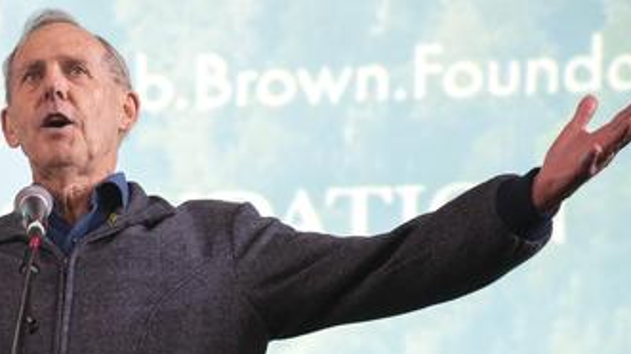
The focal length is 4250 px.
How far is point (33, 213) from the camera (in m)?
5.113
